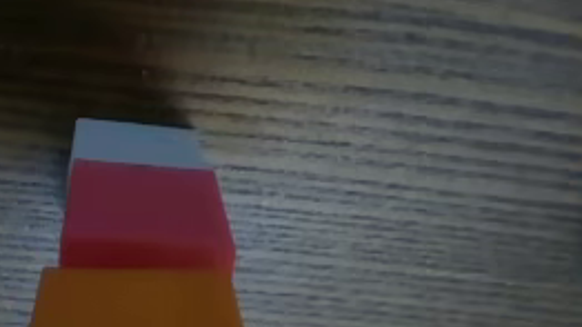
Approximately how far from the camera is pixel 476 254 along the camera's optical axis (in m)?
0.18

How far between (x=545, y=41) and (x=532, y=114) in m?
0.02

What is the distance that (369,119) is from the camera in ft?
0.53

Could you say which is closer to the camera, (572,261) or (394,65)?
(394,65)

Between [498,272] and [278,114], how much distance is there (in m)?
0.07

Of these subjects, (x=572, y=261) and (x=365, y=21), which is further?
(x=572, y=261)

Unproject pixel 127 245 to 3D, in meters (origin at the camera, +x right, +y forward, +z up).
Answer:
(-0.023, 0.100, -0.012)

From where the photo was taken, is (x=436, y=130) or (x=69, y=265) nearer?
(x=69, y=265)

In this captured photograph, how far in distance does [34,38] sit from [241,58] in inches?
1.68

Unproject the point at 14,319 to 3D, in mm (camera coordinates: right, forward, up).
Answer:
(-65, 163, -37)

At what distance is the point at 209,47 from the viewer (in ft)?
0.48

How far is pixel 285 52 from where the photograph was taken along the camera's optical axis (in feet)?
0.50

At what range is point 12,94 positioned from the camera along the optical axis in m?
0.14

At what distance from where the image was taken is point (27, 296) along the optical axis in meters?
0.16

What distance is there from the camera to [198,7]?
0.14 meters

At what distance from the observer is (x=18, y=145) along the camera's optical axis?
14.6cm
